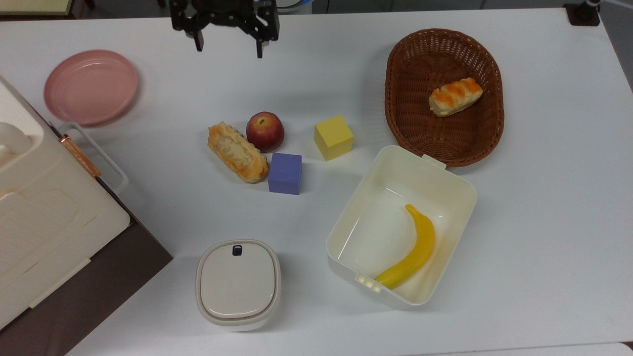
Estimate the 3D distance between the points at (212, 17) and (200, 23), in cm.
2.6
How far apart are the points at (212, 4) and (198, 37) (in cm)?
10.9
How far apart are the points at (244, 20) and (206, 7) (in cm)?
6.3
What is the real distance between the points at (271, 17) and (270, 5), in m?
0.015
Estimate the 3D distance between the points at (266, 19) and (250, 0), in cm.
3.3
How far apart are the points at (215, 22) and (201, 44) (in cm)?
7.3
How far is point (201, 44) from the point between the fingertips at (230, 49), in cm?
4.4
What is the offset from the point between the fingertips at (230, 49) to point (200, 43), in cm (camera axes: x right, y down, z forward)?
-4.3, -0.5, -1.5
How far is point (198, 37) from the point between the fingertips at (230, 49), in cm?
5.3
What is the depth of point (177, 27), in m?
0.636
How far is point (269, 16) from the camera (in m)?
0.602
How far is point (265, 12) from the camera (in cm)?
59.7
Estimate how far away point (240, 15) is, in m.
0.607
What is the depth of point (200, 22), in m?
0.619
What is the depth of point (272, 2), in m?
0.604
